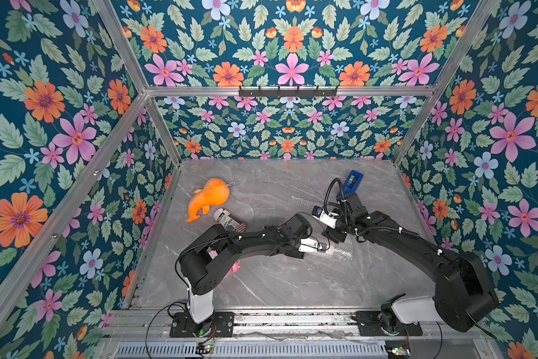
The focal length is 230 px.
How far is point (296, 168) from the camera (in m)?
1.204
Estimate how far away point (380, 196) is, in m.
1.085
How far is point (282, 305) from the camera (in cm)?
80.5
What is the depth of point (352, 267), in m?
0.875
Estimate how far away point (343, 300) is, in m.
0.807
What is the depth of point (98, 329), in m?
0.731
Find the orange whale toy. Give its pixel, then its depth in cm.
(216, 192), 100.5 cm
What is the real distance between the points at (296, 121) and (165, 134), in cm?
62.6
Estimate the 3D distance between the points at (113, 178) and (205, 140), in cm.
46.2
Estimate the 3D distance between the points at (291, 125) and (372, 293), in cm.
77.3
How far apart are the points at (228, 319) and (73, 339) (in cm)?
42.4
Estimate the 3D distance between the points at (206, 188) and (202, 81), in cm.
44.3
